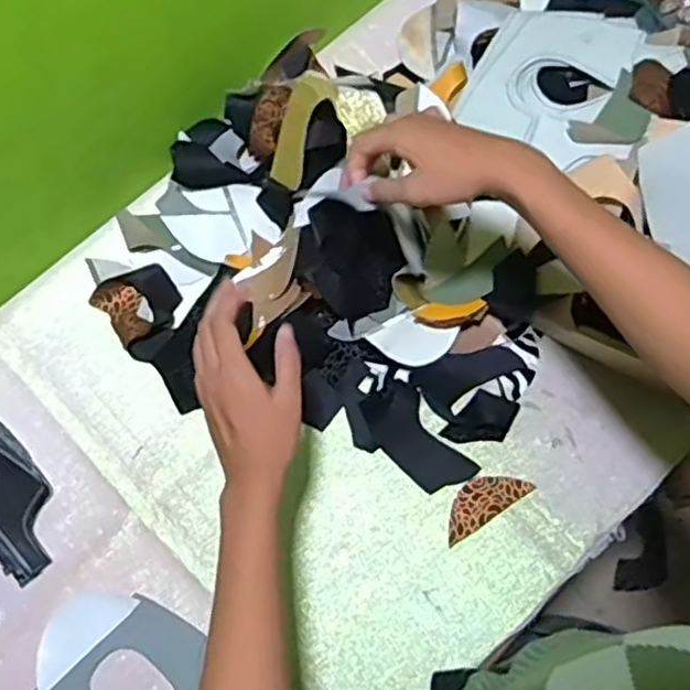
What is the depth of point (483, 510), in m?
0.708
